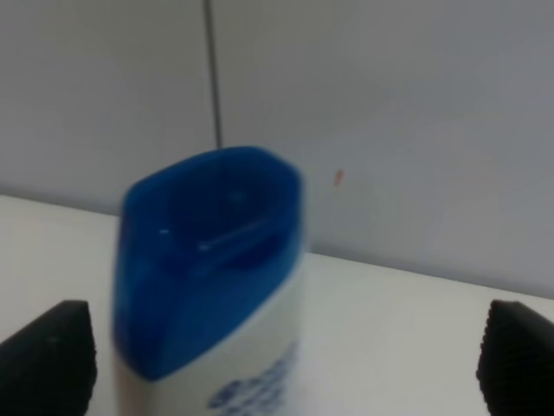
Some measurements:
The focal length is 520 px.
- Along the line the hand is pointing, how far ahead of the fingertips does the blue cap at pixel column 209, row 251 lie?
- 20.5 cm.
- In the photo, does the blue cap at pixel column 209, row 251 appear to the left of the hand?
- Yep.
